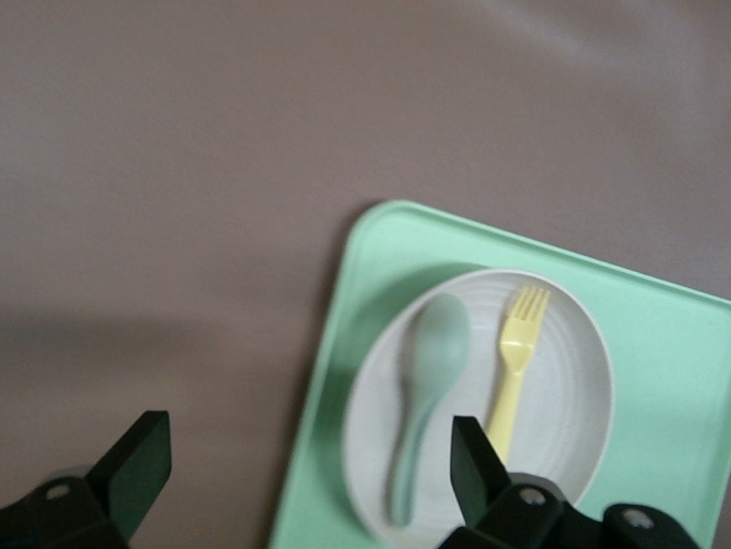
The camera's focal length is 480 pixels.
The camera sees the spoon at a depth of 11.3 inches.
For the fingertips to be even with the tray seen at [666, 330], the arm must advance 8.2 inches.
Distance from the claw tips to the off-white round plate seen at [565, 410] is estimated at 9.7 inches.
Taken left-right from the claw, the spoon is located 2.7 inches to the right.
Taken left-right from the claw, the tray is located 10.5 inches to the right.
